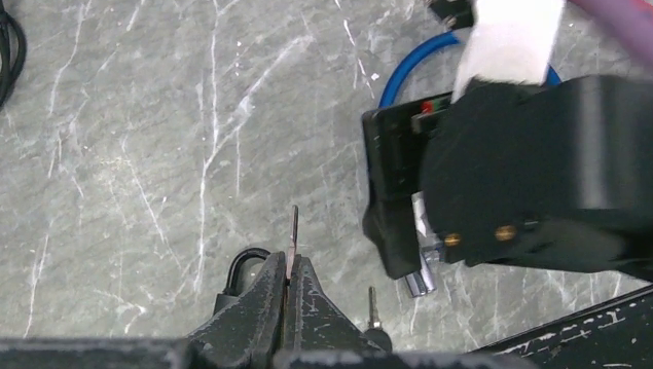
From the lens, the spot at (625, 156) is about 10.5 centimetres away.
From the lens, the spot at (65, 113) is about 38.4 centimetres away.
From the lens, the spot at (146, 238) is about 36.5 centimetres away.
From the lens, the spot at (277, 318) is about 9.0 centimetres away.
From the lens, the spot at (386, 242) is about 26.3 centimetres away.
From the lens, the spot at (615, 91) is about 10.8 centimetres away.
